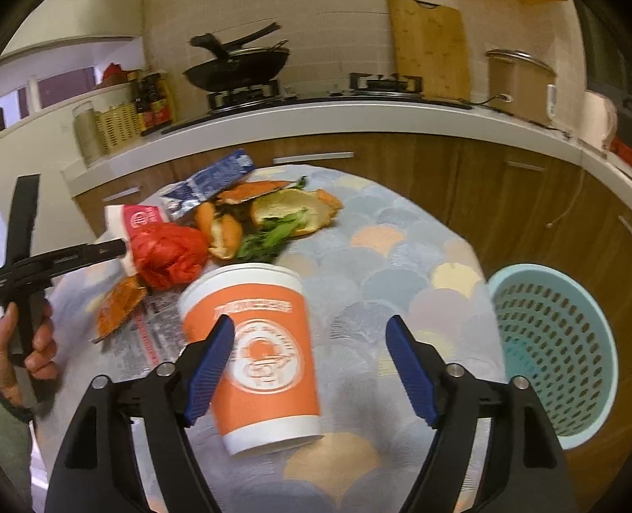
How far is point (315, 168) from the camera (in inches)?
16.06

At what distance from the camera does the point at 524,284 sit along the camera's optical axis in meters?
0.28

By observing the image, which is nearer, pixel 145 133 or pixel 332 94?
pixel 332 94

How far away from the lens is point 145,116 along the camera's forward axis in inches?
25.18

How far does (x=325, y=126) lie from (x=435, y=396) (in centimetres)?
42.5

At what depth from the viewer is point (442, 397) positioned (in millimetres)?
63

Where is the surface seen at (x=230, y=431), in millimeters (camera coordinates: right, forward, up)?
(-40, 92, -83)

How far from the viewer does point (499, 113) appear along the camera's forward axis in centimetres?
48.5

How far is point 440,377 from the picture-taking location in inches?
2.74

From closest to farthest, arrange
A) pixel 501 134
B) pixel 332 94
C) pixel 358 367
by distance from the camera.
pixel 358 367
pixel 501 134
pixel 332 94

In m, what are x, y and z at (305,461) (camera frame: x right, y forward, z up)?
(-0.006, 0.111, -0.122)

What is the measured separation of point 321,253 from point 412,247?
94mm

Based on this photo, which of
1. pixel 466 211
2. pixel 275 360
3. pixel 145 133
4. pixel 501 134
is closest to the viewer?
pixel 275 360

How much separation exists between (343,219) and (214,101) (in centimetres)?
64.4

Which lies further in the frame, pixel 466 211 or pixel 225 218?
pixel 466 211

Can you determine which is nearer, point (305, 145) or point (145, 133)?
point (305, 145)

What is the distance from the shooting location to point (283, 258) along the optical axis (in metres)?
0.25

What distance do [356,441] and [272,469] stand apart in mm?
54

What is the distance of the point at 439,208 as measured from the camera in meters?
0.50

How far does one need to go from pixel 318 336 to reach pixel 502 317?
0.34m

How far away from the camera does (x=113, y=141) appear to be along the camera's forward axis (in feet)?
1.72

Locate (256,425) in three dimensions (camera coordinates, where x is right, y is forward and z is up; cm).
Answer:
(-2.7, 9.2, -7.7)

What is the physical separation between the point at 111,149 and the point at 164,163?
0.35m
